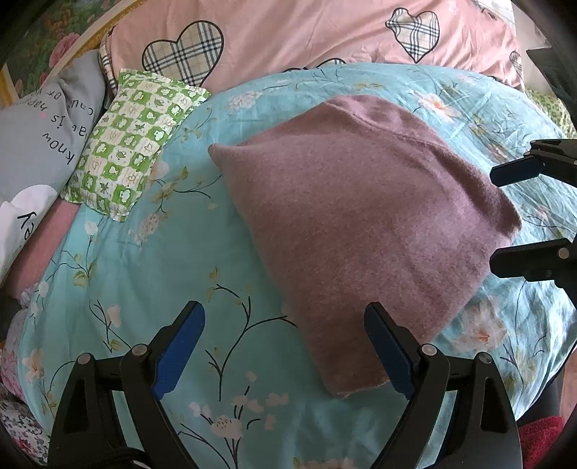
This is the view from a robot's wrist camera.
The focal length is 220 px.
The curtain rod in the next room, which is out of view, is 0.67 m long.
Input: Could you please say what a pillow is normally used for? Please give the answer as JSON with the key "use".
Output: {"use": "supporting the head while resting or sleeping"}
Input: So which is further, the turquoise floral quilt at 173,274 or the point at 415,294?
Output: turquoise floral quilt at 173,274
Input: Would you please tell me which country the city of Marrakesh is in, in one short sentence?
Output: Marrakesh is in Morocco.
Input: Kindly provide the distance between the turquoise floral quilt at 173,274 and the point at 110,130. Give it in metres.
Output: 0.387
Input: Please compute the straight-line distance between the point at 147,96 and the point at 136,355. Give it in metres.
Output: 0.541
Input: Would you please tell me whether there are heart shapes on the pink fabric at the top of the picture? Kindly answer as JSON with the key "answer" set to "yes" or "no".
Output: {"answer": "yes"}
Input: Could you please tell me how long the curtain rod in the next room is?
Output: It is 0.67 m long.
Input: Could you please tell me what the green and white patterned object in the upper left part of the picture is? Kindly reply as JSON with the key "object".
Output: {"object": "pillow"}
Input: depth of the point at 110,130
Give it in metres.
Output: 0.326
